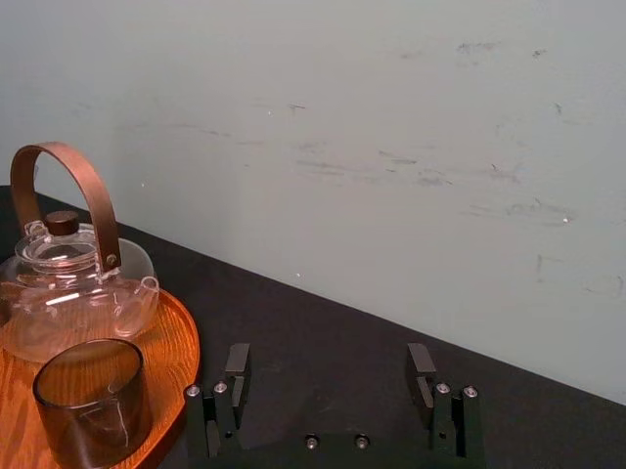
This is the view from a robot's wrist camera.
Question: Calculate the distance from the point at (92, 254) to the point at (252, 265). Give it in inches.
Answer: 8.8

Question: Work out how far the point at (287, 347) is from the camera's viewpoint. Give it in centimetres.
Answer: 38.8

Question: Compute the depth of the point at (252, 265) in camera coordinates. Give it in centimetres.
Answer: 53.5

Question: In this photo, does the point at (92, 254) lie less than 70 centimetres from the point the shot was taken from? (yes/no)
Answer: yes

